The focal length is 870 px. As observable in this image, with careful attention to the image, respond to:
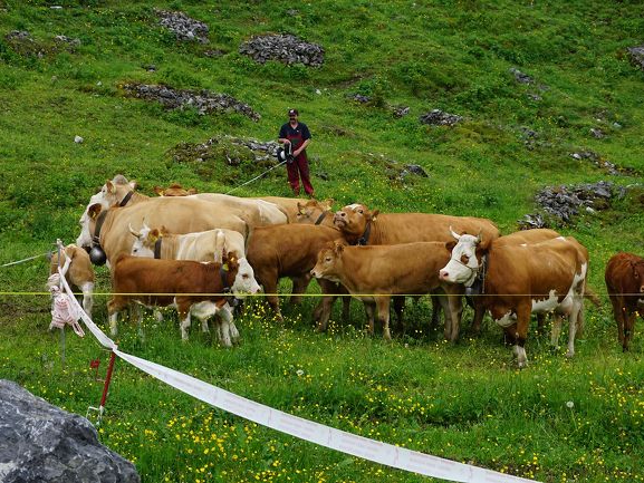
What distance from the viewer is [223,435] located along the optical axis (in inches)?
355

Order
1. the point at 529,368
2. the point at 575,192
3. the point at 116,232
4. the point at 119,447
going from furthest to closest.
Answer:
the point at 575,192 → the point at 116,232 → the point at 529,368 → the point at 119,447

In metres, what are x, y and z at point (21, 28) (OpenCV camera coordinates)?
(-10.22, -7.26, 29.80)

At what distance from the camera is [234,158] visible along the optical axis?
881 inches

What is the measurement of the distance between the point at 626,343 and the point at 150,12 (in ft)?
85.0

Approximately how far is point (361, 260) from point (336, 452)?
4.89 metres

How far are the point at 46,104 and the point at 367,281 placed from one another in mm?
15602

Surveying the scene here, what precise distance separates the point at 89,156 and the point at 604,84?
2250 cm

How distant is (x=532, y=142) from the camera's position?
28.7m

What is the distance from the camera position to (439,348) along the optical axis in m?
12.9

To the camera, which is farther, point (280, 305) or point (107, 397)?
point (280, 305)

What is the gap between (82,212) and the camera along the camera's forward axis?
1811 centimetres

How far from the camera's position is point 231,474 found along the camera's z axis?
331 inches

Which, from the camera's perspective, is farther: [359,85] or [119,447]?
[359,85]

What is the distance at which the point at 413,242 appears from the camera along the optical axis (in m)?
14.3

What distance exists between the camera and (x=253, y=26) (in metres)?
35.6

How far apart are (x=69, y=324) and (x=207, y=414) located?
126 inches

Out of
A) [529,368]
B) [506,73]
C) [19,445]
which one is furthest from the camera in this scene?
[506,73]

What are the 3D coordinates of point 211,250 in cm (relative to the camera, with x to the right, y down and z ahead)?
(-167, 14, 1326)

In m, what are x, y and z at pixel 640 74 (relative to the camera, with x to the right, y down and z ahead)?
(13.43, -7.07, 36.86)

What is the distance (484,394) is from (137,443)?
4.13 m

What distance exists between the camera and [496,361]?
1243 cm
